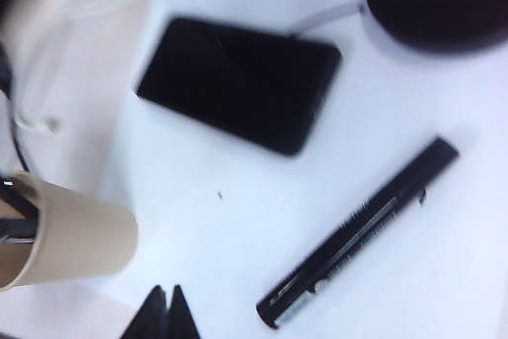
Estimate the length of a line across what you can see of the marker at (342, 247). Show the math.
Actual size ≈ 13.8 cm
Edge pixels: (262, 320), (453, 147)
Size in pixels = √((453 − 262)² + (320 − 147)²) = 258 px
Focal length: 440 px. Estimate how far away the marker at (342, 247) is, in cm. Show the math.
Depth = focal length × actual size ÷ size in pixels = 440 × 13.8 ÷ 258 = 23.5 cm
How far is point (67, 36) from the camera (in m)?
0.503
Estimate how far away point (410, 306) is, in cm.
22.3
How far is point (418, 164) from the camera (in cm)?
23.1
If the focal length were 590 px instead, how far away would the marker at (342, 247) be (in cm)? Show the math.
Depth = focal length × actual size ÷ size in pixels = 590 × 13.8 ÷ 258 = 31.6 cm
